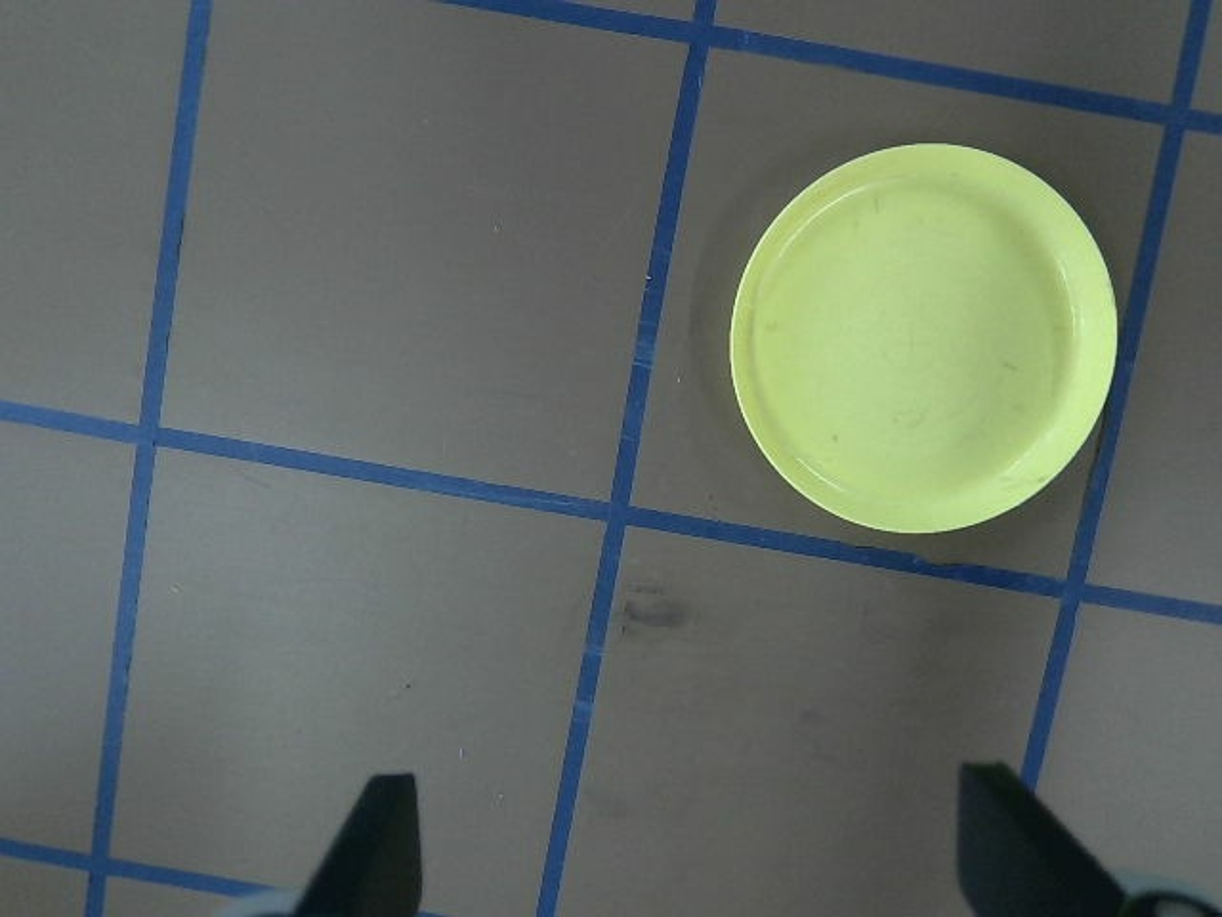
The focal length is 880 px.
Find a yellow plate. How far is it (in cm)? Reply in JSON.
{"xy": [923, 329], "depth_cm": 43.2}
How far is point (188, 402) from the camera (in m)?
0.445
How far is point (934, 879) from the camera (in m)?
0.467
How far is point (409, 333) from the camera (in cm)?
43.9
